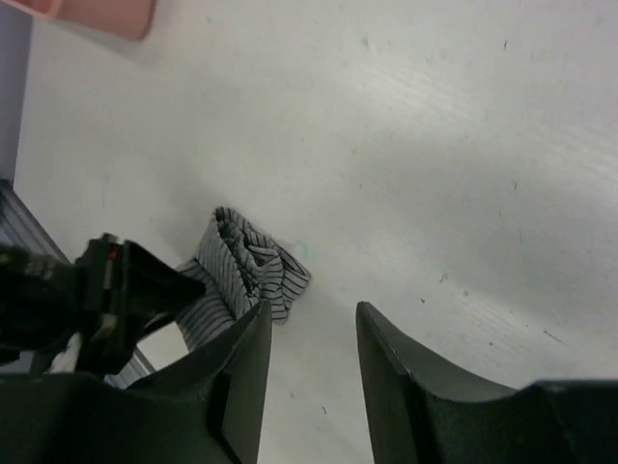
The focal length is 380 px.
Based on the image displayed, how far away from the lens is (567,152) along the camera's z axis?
183 millimetres

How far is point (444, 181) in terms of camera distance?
0.717 ft

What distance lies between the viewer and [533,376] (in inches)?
7.97

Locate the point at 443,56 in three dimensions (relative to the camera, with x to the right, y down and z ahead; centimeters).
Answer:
(7.1, -10.2, 21.1)

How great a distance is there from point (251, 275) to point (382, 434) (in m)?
0.214

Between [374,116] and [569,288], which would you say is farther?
[374,116]

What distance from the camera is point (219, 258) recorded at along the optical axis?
0.311 meters

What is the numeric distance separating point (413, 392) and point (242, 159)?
26.5 cm

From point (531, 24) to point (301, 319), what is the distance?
0.231m

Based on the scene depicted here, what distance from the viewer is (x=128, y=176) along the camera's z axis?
0.407 m

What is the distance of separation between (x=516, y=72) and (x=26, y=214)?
0.674 meters

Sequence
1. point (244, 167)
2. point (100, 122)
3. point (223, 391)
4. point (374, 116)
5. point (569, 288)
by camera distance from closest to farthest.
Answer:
point (223, 391)
point (569, 288)
point (374, 116)
point (244, 167)
point (100, 122)

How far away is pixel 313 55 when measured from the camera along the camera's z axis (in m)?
0.259

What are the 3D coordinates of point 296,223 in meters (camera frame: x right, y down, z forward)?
(-0.015, -0.011, 0.283)

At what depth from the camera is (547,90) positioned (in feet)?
0.608

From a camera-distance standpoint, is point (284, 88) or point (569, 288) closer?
point (569, 288)

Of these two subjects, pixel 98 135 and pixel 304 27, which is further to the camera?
pixel 98 135

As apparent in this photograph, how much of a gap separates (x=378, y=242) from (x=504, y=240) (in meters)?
0.075

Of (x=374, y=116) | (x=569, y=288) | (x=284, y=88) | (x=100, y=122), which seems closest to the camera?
(x=569, y=288)

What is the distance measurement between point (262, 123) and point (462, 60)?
149mm

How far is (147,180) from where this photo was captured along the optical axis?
38.7 centimetres

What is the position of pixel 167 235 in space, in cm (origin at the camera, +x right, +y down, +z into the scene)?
(-14.9, -0.3, 37.8)

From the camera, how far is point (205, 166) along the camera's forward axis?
334mm
